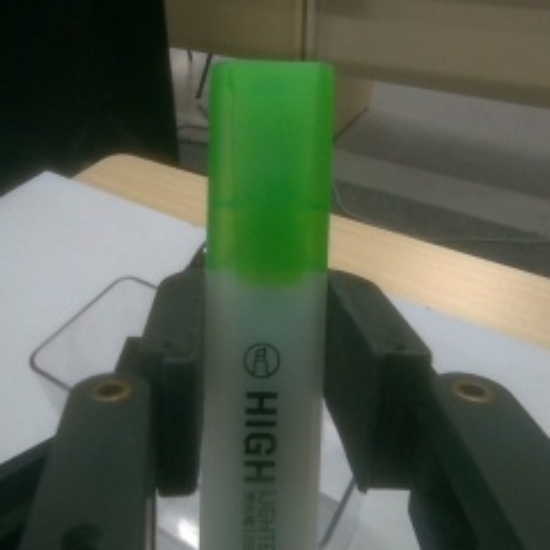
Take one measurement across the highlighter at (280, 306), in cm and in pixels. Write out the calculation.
True size ≈ 2.0 cm
Opposite edges: (208, 304), (325, 308)
Size in the image = √((325 - 208)² + (308 - 304)²) = 117 px
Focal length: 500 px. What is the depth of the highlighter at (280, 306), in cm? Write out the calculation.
Depth = focal length × true size / size in the image = 500 × 2.0 / 117 = 8.5 cm
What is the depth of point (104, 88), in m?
1.197
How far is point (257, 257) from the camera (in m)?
0.082
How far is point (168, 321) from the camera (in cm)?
7.9
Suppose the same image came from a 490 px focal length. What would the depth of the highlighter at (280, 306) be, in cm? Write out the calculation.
Depth = focal length × true size / size in the image = 490 × 2.0 / 117 = 8.4 cm
